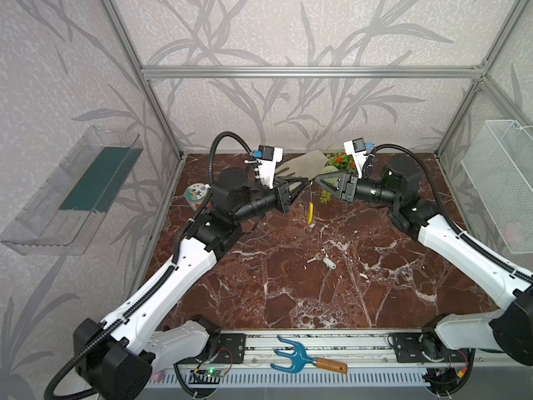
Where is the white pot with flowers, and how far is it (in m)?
(337, 162), 0.996 m
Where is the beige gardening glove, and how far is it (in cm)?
(308, 164), 119.5 cm
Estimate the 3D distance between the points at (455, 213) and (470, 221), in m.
0.08
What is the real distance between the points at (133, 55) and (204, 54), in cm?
22.8
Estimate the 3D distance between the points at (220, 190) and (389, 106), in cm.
86.0
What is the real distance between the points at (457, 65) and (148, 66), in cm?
108.8
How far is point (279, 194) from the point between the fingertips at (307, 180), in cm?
10.9
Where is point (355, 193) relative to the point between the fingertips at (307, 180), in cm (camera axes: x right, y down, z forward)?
11.2, 2.9, -2.8
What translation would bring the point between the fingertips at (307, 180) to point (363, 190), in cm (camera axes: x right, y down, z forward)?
12.9, 2.1, -3.6
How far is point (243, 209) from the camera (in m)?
0.57
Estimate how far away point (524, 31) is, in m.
0.83
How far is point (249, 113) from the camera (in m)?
1.13
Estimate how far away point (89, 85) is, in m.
0.76
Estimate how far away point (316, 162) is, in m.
1.21
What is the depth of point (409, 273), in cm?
89.0
